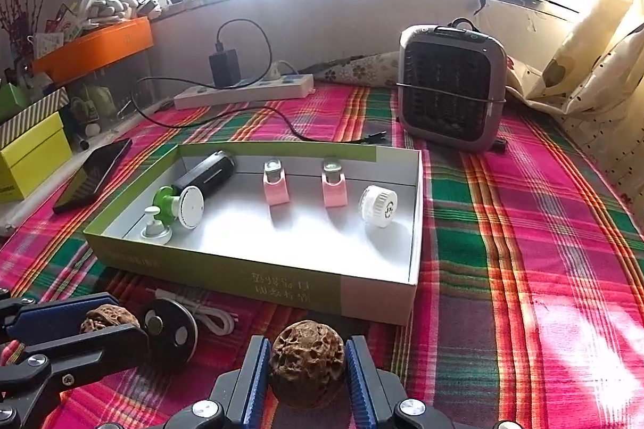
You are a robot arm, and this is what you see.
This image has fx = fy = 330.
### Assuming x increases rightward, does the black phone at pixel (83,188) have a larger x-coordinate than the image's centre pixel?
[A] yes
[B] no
B

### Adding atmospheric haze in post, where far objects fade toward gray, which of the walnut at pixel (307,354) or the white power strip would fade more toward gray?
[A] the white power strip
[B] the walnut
A

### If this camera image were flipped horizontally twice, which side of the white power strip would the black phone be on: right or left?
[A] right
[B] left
B

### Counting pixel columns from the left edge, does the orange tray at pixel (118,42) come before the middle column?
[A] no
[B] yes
B

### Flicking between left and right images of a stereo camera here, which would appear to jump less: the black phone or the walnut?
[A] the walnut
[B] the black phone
B

